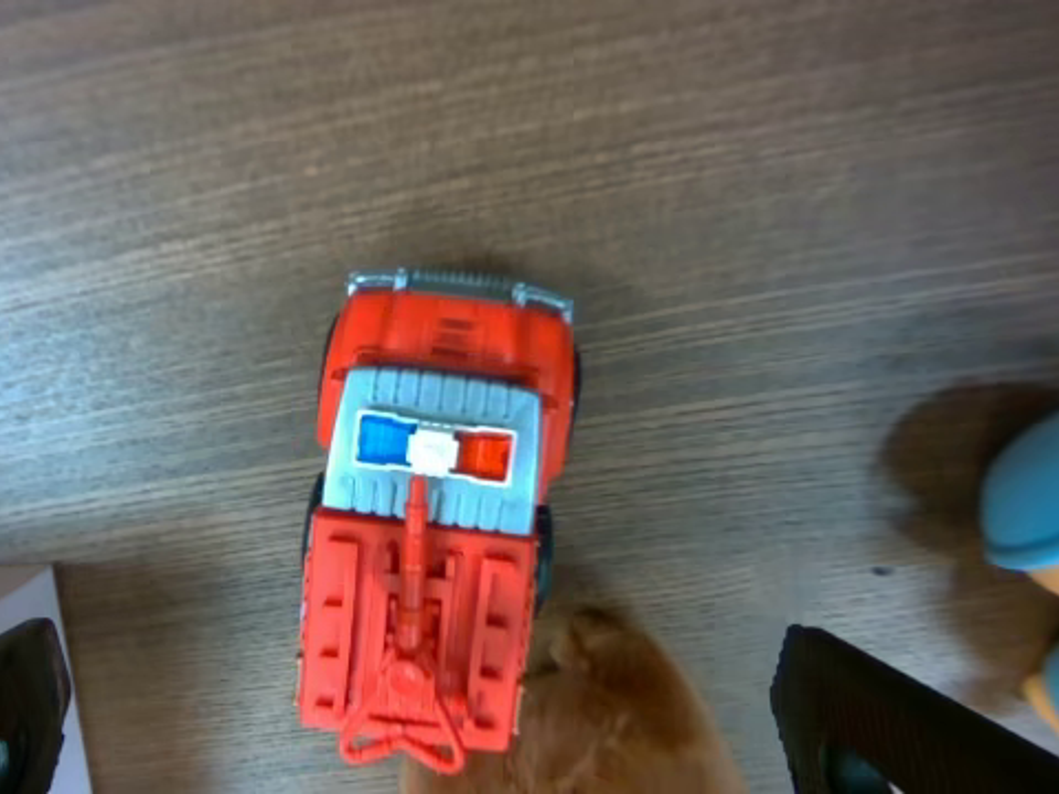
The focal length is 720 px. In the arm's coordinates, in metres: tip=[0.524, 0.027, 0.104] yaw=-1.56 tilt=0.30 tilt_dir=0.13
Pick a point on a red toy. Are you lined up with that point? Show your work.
Red toy: at (448, 384)
Going straight down, the gripper lands at: (434, 552)
Offset right in the image ≈ 0.002 m
Offset up in the image ≈ 0.031 m
Image right, in the arm's axes = (cos(yaw), sin(yaw)) = (cos(-1.56), sin(-1.56)) = (0.011, -1.000)
Image up, in the arm's axes = (-sin(yaw), cos(yaw)) = (1.000, 0.011)
Move = offset right × image right + offset up × image up = 0.002 × (0.011, -1.000) + 0.031 × (1.000, 0.011) = (0.031, -0.002) m
Goal = tip + move = (0.524, 0.027) + (0.031, -0.002) = (0.555, 0.025) m
Distance to move = √(0.031² + (-0.002)²) = 0.031 m
Lined up (within 0.02 m)? 0.031 ≥ 0.02, so no
